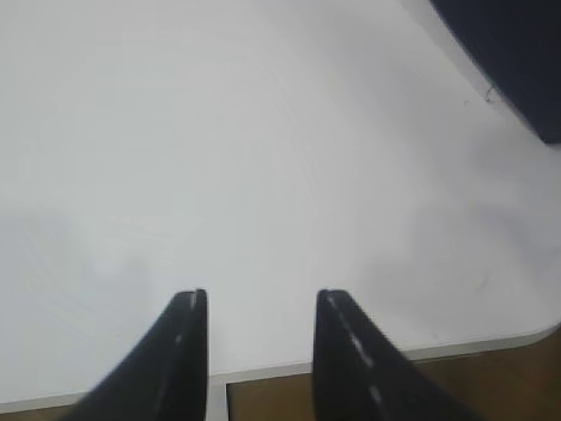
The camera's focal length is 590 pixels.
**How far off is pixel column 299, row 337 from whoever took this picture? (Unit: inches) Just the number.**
13.8

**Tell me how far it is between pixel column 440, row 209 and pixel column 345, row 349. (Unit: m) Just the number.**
0.312

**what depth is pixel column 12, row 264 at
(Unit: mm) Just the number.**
382

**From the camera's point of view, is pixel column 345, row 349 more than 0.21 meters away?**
Nope.

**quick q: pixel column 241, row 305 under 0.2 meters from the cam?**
Nope.

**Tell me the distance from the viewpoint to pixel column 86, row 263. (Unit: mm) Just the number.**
381

